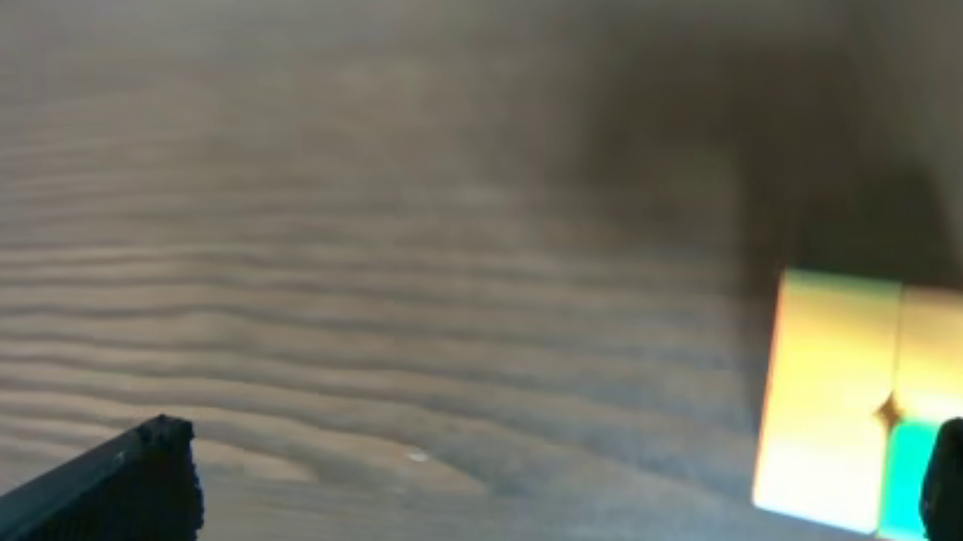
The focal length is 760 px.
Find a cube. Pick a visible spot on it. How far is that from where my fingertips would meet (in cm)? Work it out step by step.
Where the fingertips would meet: pixel (541, 463), depth ≈ 9.5 cm
Cube: pixel (900, 357), depth ≈ 15.6 cm
Ahead = object depth - fingertip depth = 15.6 - 9.5 = 6.1 cm
Right of the fingertips ≈ 7.4 cm
Down from the fingertips ≈ 0.0 cm
Distance = √(ahead² + right² + down²) = √(6.1² + 7.4² + 0.0²) = 9.6 cm
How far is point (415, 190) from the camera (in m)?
0.26
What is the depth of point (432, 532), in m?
0.23
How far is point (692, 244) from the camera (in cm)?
22.4
